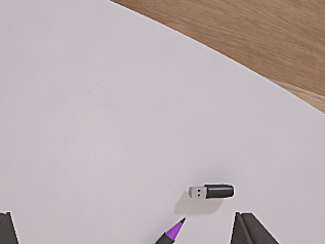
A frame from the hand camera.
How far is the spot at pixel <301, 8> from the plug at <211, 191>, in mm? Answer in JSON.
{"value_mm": 1161}

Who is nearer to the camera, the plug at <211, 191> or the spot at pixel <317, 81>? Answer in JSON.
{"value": "plug at <211, 191>"}

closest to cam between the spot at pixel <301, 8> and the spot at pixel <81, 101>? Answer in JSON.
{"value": "spot at pixel <81, 101>"}

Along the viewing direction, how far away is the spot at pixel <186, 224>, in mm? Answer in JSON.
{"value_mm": 246}

